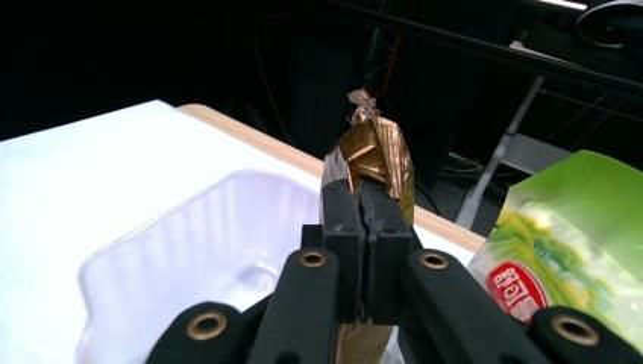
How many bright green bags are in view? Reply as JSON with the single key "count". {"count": 1}
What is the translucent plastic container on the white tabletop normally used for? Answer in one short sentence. It is normally used for holding or storing small items.
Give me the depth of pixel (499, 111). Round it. 156 centimeters
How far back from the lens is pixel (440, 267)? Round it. 7 centimeters
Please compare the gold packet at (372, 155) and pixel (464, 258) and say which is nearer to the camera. The gold packet at (372, 155)
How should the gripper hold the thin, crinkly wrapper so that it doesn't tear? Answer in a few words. Gently, with a light grip.
